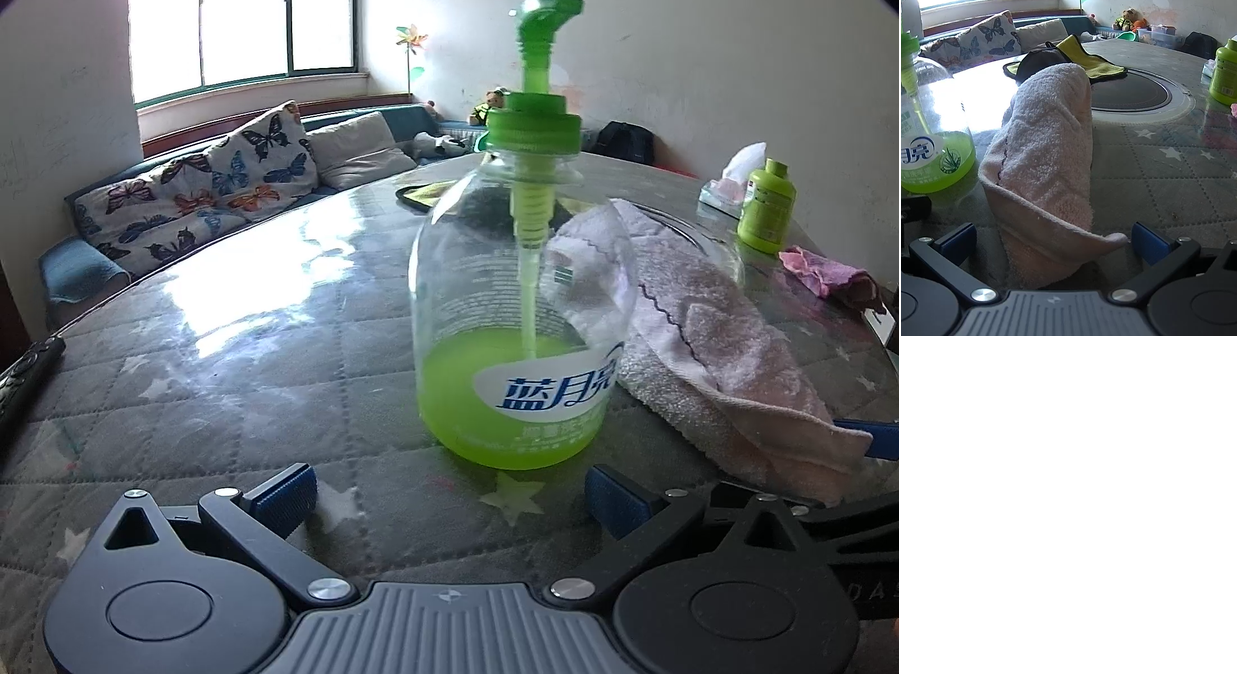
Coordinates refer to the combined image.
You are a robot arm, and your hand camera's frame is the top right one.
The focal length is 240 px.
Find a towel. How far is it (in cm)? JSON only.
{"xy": [1050, 150], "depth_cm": 15.3}
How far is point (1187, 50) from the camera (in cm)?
185.5
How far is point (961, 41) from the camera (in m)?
1.608
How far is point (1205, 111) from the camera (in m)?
0.318
